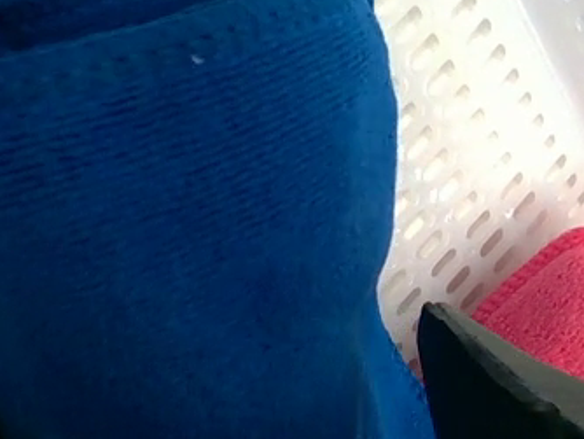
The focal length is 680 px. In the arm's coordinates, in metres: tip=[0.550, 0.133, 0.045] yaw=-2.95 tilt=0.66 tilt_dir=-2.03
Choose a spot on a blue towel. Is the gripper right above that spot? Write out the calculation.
Blue towel: pixel (125, 142)
Spot straight below the gripper: (236, 312)
Gap right in the picture ≈ -0.034 m
Gap up in the picture ≈ 0.052 m
Picture right, in the arm's axes = (cos(yaw), sin(yaw)) = (cos(-2.95), sin(-2.95)) = (-0.982, -0.190)
Picture up, in the arm's axes = (-sin(yaw), cos(yaw)) = (0.190, -0.982)
Move = gap right * picture right + gap up * picture up = -0.034 * (-0.982, -0.190) + 0.052 * (0.190, -0.982) = (0.043, -0.045) m
New position = tip + move = (0.550, 0.133) + (0.043, -0.045) = (0.593, 0.088) m
Distance to move = sqrt(0.043^2 + (-0.045)^2) = 0.062 m
Lined up (within 0.02 m)? 0.062 >= 0.02, so no
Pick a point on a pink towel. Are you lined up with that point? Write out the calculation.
Pink towel: pixel (579, 306)
Spot straight below the gripper: (236, 312)
Gap right in the picture ≈ 0.100 m
Gap up in the picture ≈ -0.017 m
Picture right, in the arm's axes = (cos(yaw), sin(yaw)) = (cos(-2.95), sin(-2.95)) = (-0.982, -0.190)
Picture up, in the arm's axes = (-sin(yaw), cos(yaw)) = (0.190, -0.982)
Move = gap right * picture right + gap up * picture up = 0.100 * (-0.982, -0.190) + (-0.017) * (0.190, -0.982) = (-0.101, -0.002) m
New position = tip + move = (0.550, 0.133) + (-0.101, -0.002) = (0.449, 0.131) m
Distance to move = sqrt((-0.101)^2 + (-0.002)^2) = 0.101 m
Lined up (within 0.02 m)? 0.101 >= 0.02, so no
